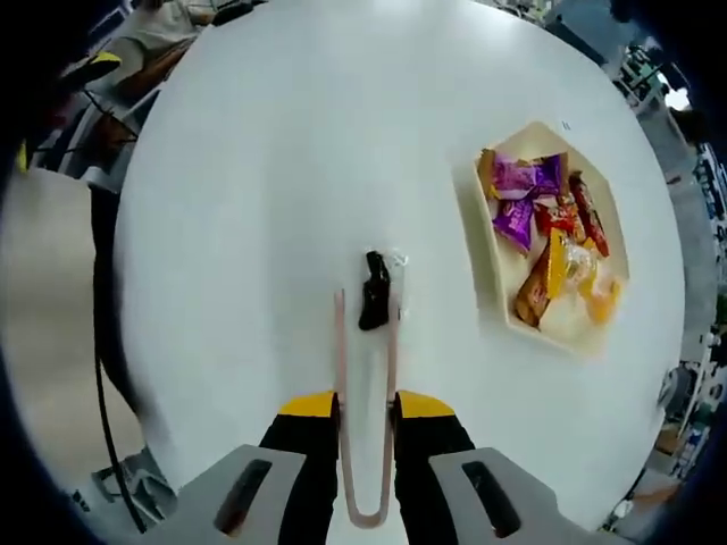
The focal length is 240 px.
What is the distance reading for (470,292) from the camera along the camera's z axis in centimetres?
16.7

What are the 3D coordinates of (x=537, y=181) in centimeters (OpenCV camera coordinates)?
(12.1, -7.0, 12.9)

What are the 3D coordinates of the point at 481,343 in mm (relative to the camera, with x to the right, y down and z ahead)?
(86, 49, 164)

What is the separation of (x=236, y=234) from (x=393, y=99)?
18.5 cm

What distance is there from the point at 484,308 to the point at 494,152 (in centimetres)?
11.4

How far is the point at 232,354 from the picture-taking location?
0.16 metres

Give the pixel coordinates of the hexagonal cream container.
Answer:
[496,293]

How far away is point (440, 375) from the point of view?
0.16m

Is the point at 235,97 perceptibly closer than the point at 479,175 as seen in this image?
No

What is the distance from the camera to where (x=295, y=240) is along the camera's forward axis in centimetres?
16.8

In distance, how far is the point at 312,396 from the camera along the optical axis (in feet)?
0.29

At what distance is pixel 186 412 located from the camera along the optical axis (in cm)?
15.6

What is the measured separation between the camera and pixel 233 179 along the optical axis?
17.1 centimetres

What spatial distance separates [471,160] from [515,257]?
9.0 cm

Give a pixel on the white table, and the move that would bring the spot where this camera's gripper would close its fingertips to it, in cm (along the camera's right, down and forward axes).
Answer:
(261, 136), offset (-10.7, -18.5, 4.6)

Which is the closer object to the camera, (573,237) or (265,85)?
(573,237)

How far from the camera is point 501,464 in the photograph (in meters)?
0.05

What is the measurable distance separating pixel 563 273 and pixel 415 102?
0.20 m
